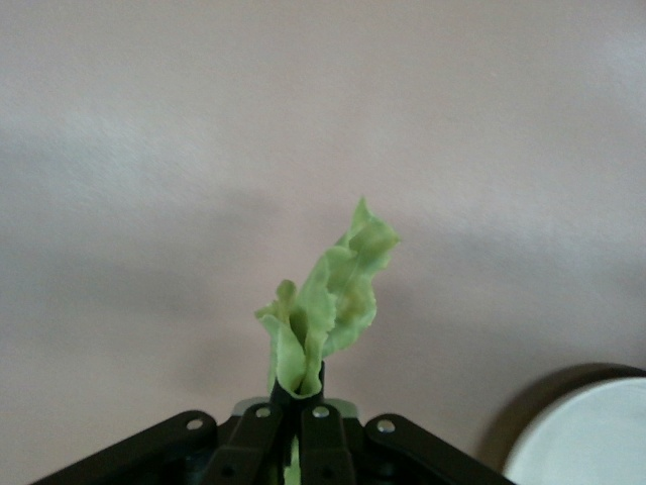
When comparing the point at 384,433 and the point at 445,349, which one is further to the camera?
the point at 445,349

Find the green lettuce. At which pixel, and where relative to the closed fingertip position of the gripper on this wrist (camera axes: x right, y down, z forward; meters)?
[328,303], offset (0.011, -0.044, -0.039)

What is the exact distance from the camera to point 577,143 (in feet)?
0.917

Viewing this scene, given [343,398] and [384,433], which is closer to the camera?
[384,433]

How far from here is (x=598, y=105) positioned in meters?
0.277

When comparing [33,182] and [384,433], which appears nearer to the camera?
[384,433]

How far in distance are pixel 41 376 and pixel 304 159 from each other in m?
0.245

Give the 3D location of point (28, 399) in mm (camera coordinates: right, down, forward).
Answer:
(-216, 111, 282)

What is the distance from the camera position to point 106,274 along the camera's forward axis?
0.274 metres

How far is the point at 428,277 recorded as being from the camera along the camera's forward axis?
0.286 metres

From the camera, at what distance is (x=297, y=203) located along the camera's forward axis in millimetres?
275

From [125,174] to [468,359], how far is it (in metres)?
0.281

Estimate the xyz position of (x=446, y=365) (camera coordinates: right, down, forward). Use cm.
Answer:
(9.1, 8.9, 29.5)

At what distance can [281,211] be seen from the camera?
27.5 cm

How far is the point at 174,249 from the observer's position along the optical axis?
274 millimetres

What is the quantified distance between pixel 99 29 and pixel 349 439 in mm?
288

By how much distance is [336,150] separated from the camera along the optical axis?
0.271 m
